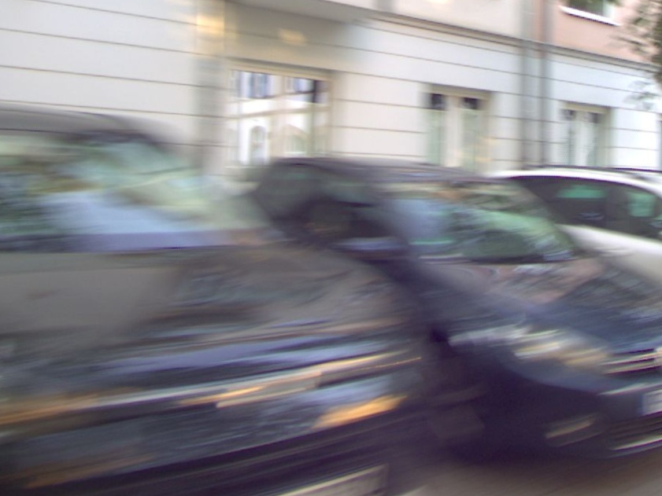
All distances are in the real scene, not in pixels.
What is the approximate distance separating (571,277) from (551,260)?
0.33 meters

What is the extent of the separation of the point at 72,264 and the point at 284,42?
23.4ft

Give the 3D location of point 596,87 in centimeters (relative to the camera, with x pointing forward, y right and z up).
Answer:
(1279, 454, 262)

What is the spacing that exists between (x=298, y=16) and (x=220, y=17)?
40.2 inches

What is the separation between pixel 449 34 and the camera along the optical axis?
35.5ft

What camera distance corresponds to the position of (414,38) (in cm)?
1052

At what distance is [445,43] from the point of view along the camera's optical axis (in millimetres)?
10782

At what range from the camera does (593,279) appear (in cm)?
419

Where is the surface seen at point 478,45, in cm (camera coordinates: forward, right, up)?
(1116, 219, 288)

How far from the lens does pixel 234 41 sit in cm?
907

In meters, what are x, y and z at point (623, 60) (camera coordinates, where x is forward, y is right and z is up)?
(13.10, 5.15, 3.16)

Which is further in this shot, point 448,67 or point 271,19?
point 448,67

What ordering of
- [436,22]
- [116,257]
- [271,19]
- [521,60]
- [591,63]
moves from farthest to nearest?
[591,63], [521,60], [436,22], [271,19], [116,257]

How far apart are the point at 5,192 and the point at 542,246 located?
333 cm

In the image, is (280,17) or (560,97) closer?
(280,17)

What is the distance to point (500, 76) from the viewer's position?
11.5 meters

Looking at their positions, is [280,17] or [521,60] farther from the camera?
[521,60]

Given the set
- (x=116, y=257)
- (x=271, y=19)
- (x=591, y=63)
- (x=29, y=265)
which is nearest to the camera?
(x=29, y=265)

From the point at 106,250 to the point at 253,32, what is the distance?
21.9 feet

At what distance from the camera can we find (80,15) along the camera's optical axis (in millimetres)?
8121

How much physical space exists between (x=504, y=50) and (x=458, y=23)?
1.05 m

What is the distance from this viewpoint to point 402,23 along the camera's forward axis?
10315mm

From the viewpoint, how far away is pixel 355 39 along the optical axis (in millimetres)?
9964
